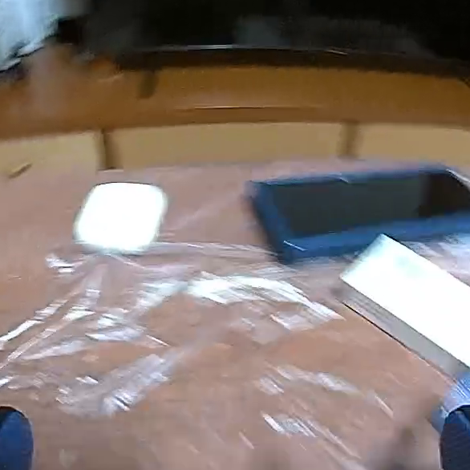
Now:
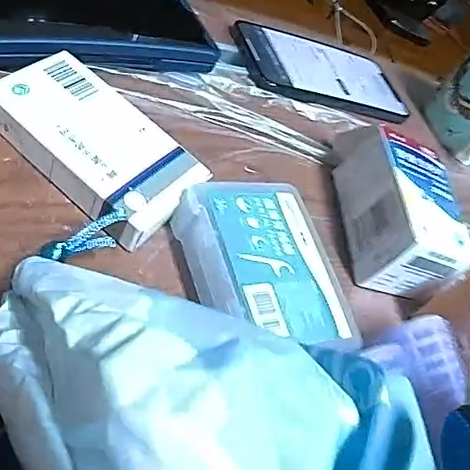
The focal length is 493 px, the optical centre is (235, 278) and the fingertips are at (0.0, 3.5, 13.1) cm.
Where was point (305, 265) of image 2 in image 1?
out of view
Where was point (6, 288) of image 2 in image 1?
[410, 443]
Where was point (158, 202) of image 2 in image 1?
out of view
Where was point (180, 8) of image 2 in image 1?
[453, 180]
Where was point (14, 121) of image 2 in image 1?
[382, 308]
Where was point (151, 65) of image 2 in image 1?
[449, 236]
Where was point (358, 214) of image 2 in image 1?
out of view
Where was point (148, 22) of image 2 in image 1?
[432, 196]
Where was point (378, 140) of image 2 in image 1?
out of view
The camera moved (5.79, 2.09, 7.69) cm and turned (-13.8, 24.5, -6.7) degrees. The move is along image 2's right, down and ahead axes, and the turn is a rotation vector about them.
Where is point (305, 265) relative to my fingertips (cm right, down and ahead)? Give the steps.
Same point in image 1: out of view, so can't triangulate
Estimated depth ≈ 20.0 cm
Right of the camera = (x - centre x) × depth / focal length = (305 - 235) × 20.0 / 493 = 2.8 cm
Down from the camera = (y - centre y) × depth / focal length = (265 - 278) × 20.0 / 493 = -0.5 cm
From the fingertips = (right, down, depth) - fingertips = (2.8, -0.5, 20.0) - (0.0, 3.5, 13.1) = (2.8, -4.0, 6.9) cm
Between the fingers? no
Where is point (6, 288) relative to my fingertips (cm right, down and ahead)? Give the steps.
Same point in image 1: (410, 443)
Lens distortion: too large to triangulate
Estimated depth ≈ 16.4 cm
Right of the camera ≈ -8.3 cm
Down from the camera ≈ 0.3 cm
From the fingertips = (right, down, depth) - fingertips = (-8.3, 0.3, 16.4) - (0.0, 3.5, 13.1) = (-8.3, -3.2, 3.3) cm
Between the fingers? no
